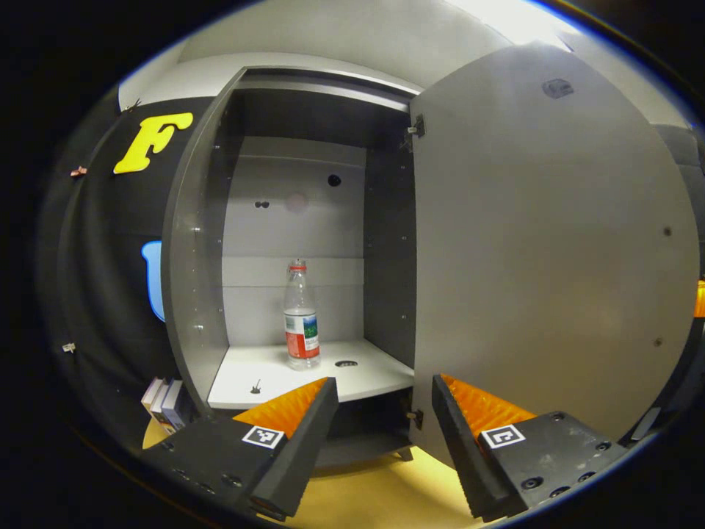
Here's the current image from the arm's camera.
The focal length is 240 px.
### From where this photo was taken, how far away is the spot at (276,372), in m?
0.391 m

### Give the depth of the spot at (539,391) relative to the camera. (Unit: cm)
14.5 cm

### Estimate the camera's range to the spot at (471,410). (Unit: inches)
3.4 in

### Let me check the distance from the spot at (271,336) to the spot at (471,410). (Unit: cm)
54.8 cm

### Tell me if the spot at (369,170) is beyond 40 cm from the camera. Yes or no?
yes

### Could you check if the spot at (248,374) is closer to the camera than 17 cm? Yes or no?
no

